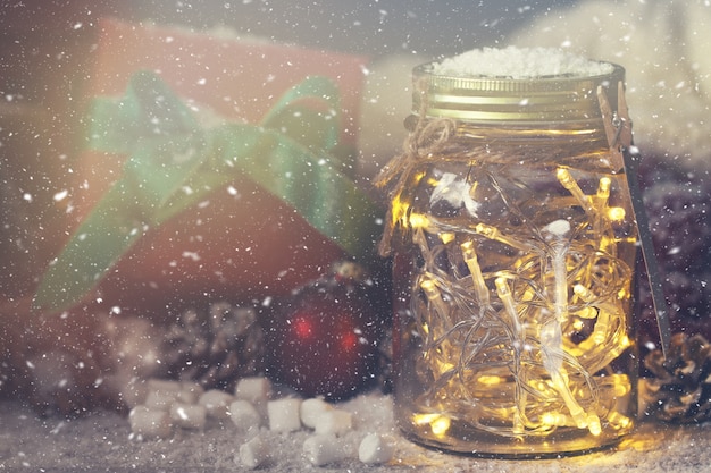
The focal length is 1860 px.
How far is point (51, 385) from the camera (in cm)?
72.2
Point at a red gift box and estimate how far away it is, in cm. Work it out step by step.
Position in the image: (227, 219)
Edges: (214, 33), (214, 296)
Size in pixels = 296 - 33 = 263 px
True size: about 10.6 cm
Distance from the camera = focal length * true size / size in pixels = 1860 * 10.6 / 263 = 75.0 cm
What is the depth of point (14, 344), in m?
0.736
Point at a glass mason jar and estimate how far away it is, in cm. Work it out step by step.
Position in the image: (513, 269)
Edges: (507, 78), (517, 456)
Size in pixels = sqrt((517 - 507)^2 + (456 - 78)^2) = 378 px
True size: about 13.7 cm
Distance from the camera = focal length * true size / size in pixels = 1860 * 13.7 / 378 = 67.4 cm
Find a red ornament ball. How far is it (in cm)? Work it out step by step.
Position in the image: (326, 337)
Edges: (300, 391), (358, 272)
Size in pixels = sqrt((358 - 300)^2 + (391 - 272)^2) = 132 px
True size: about 5.2 cm
Distance from the camera = focal length * true size / size in pixels = 1860 * 5.2 / 132 = 73.3 cm
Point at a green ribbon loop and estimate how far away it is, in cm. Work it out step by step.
Position in the image: (208, 170)
Edges: (41, 279), (337, 146)
Size in pixels = sqrt((337 - 41)^2 + (279 - 146)^2) = 325 px
True size: about 13.0 cm
Distance from the camera = focal length * true size / size in pixels = 1860 * 13.0 / 325 = 74.4 cm
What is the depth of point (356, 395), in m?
0.735
